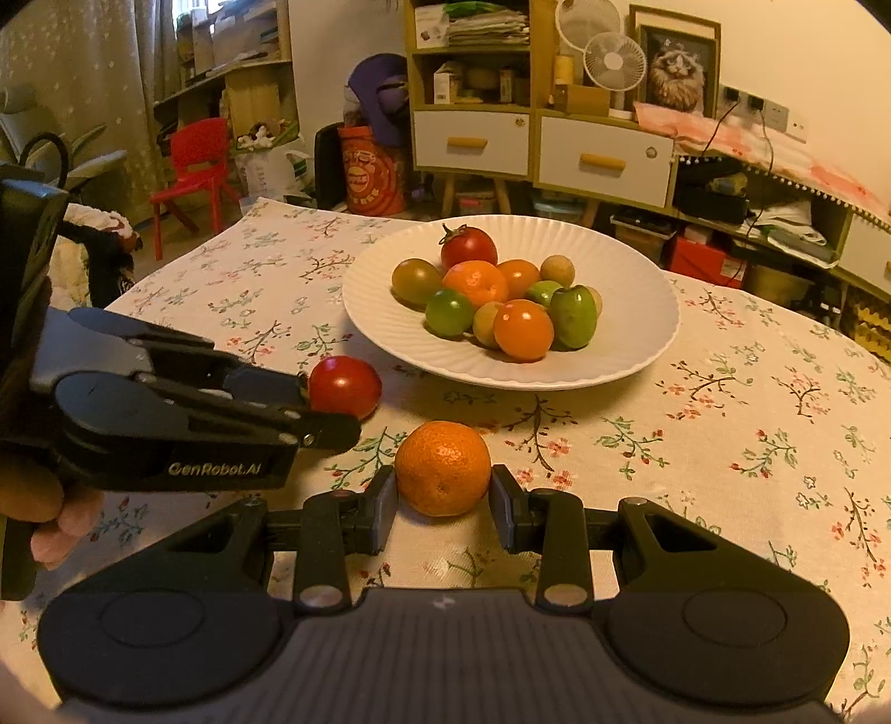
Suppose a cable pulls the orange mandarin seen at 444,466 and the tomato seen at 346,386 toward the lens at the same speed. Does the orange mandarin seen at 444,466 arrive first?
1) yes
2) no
1
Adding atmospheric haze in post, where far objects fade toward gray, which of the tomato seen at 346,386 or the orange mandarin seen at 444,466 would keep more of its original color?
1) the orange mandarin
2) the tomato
1
